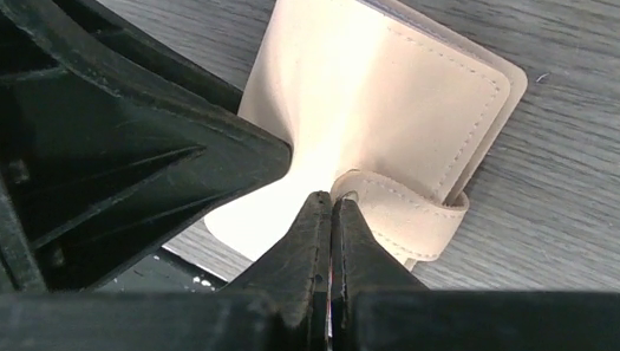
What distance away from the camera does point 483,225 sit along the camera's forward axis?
16.1cm

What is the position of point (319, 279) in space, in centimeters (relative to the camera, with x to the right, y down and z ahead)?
(0.2, 1.8, 8.8)

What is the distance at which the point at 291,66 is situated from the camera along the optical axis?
0.494ft

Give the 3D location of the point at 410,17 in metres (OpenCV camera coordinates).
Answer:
(0.029, -0.046, 0.146)

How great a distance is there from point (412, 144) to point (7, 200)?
9.8 cm

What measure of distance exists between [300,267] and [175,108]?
55mm

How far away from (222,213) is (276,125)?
0.151 ft

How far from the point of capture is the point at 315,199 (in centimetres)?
14.3

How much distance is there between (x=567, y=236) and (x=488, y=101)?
53 millimetres

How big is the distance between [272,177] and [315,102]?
1.22 inches

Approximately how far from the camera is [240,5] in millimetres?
176

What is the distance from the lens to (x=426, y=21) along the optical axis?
0.146 meters

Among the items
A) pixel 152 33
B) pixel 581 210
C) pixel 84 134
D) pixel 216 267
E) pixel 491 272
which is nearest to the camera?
pixel 84 134

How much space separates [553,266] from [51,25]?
148 mm

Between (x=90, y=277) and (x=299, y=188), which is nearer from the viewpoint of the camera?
(x=90, y=277)

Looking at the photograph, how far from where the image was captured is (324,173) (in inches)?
6.37

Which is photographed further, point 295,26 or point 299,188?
point 299,188

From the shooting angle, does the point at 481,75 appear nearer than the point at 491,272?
Yes

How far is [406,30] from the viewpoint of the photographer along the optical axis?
0.132 meters

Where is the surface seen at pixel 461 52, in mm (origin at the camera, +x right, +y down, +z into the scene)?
(40, -32, 130)

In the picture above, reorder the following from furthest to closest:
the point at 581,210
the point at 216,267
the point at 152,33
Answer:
the point at 216,267 > the point at 152,33 > the point at 581,210

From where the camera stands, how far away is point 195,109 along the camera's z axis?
0.132 m

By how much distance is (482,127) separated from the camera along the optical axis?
13.4cm
